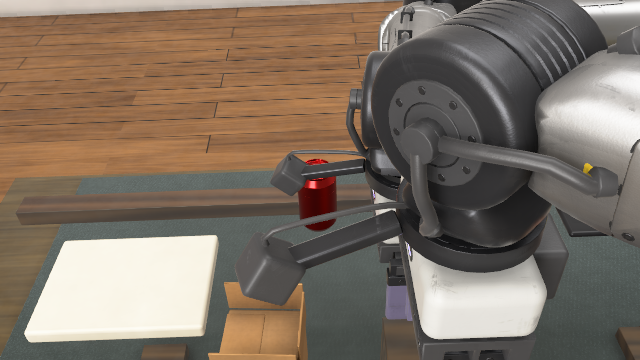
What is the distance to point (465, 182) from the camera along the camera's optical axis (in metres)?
0.220

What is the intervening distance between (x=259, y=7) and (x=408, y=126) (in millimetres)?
2864

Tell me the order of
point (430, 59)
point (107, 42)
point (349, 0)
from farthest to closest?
point (349, 0) → point (107, 42) → point (430, 59)

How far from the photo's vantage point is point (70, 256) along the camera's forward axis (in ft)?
3.126

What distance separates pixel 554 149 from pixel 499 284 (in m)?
0.079

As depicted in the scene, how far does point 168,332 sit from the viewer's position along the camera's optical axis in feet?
2.764

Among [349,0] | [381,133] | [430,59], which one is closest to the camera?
[430,59]

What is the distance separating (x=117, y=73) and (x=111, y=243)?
1664mm

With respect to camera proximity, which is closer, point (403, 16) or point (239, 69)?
point (403, 16)

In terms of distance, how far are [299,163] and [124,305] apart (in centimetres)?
51.0

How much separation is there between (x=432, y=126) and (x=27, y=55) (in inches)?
110.51

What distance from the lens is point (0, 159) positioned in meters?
2.016

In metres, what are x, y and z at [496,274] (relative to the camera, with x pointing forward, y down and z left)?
(0.257, 0.042, -0.078)

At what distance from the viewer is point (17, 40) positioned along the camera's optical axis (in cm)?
273.5

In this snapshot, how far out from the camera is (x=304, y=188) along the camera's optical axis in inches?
37.30

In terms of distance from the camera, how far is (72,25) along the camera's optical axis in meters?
2.843

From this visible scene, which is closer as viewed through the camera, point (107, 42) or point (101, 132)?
point (101, 132)

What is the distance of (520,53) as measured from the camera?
0.667 feet

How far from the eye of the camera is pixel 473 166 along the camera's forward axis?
21.2 centimetres

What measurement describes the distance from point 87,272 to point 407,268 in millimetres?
746

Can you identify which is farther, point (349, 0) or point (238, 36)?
point (349, 0)

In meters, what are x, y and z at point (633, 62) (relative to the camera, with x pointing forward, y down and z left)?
(0.188, -0.038, -0.101)

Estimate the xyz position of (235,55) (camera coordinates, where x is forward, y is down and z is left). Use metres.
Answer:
(2.546, -0.543, 0.369)
